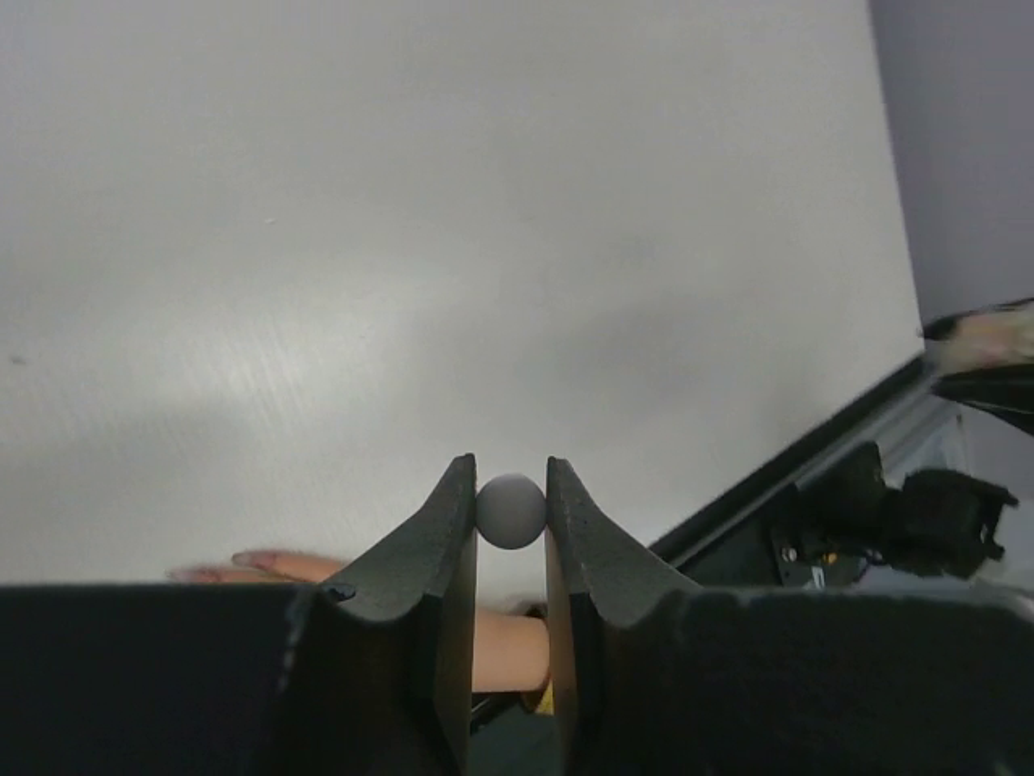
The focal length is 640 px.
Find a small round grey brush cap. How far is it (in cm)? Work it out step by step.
Location: (511, 510)
Opposite edges: (511, 474), (511, 550)
Apparent span = 550 - 474 = 76 px
True span ~ 1.5 cm
Depth = focal length * true span / apparent span = 640 * 1.5 / 76 = 12.6 cm
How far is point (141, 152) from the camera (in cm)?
31.1
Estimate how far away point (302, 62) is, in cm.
35.4
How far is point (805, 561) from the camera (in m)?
0.603
